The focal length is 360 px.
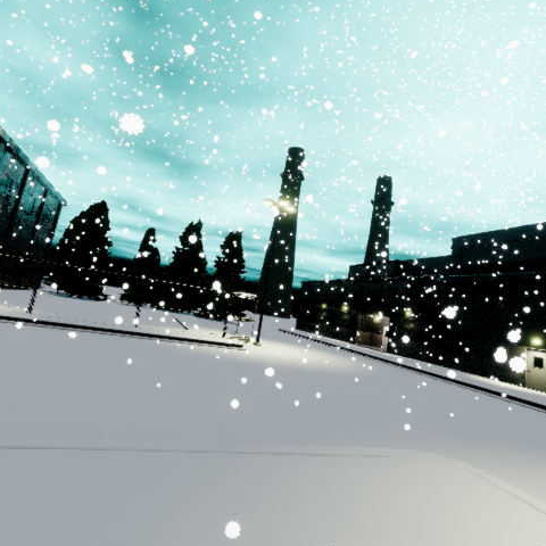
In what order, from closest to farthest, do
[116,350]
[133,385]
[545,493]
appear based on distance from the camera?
1. [545,493]
2. [133,385]
3. [116,350]

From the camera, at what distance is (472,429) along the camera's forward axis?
11.3m

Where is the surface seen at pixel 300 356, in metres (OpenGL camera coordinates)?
(1.79, -5.14, -23.33)

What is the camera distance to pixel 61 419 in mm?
7083

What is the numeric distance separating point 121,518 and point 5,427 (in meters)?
3.73

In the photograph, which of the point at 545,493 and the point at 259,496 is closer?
the point at 259,496

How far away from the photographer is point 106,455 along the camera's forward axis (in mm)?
5289

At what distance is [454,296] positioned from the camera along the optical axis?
30.6 metres

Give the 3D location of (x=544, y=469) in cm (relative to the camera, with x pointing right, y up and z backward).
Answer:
(617, -441, -856)

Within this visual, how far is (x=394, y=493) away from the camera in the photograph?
5487 millimetres

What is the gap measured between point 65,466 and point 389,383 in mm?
15569

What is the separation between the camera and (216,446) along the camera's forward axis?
610 centimetres

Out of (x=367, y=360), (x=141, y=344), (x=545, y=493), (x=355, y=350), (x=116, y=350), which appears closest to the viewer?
(x=545, y=493)

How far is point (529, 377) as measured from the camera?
24.3 m

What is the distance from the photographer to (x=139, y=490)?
4.52 m

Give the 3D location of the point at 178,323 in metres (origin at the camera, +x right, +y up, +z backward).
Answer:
(-8.29, -4.32, -32.78)

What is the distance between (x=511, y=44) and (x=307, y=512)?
28.7ft

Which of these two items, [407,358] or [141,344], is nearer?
[141,344]

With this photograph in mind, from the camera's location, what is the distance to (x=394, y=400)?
13.8 m

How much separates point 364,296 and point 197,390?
114 feet

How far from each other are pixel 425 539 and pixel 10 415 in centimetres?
691

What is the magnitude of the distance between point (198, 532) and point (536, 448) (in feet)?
33.9

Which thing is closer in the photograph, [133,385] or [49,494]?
[49,494]
